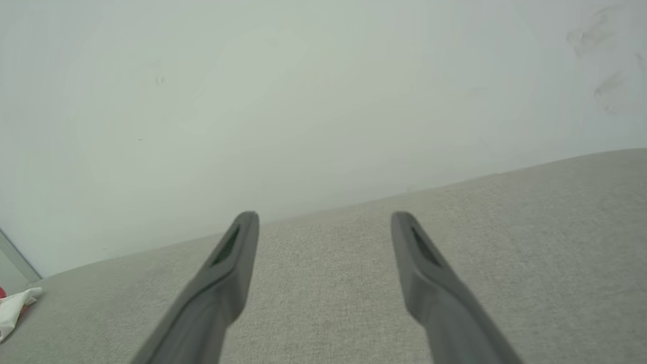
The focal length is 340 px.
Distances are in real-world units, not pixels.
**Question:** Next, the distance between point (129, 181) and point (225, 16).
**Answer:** 42.0 centimeters

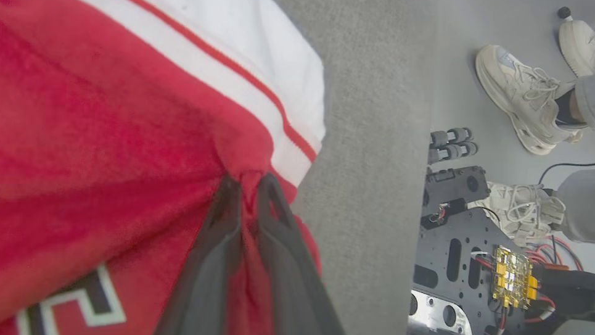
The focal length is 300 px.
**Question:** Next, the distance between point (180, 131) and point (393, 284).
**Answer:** 12.3 centimeters

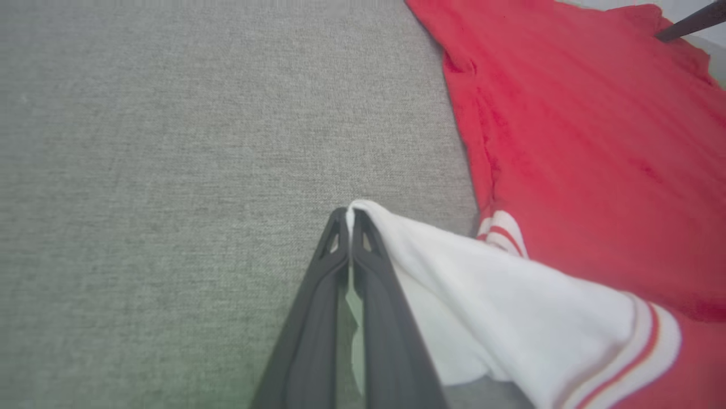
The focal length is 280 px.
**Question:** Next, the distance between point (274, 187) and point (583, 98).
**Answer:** 23.1 centimeters

